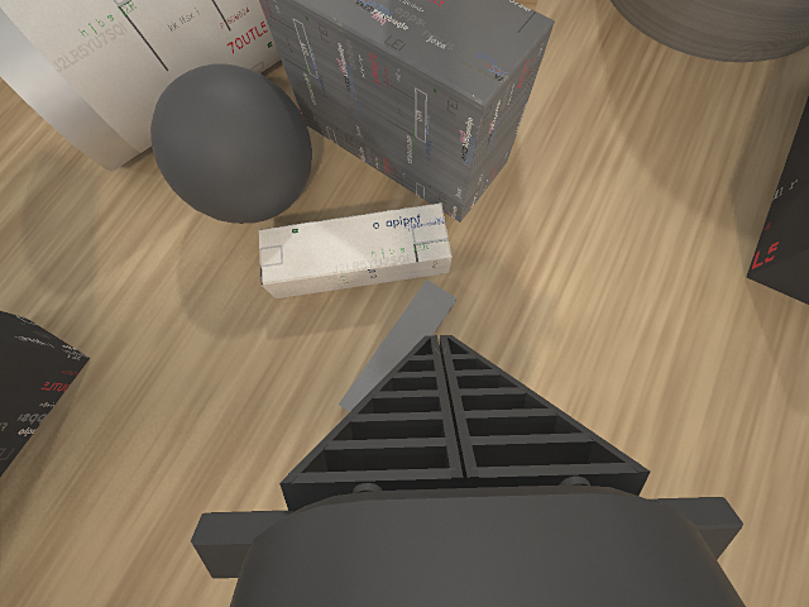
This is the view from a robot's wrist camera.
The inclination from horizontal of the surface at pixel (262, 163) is 61 deg.
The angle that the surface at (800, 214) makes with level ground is 90 deg.
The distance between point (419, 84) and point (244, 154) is 0.063 metres.
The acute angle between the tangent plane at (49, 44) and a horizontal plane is 36 deg.
